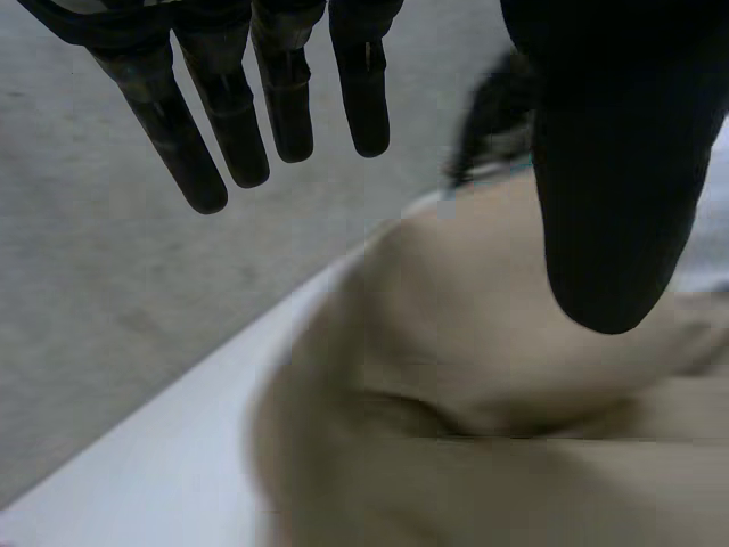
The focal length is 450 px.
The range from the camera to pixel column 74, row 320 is 58.9 cm.
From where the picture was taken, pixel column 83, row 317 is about 59.6 cm away.
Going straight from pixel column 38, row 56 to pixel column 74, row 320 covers 34.6 cm.
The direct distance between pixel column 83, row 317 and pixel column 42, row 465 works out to 19.1 cm.
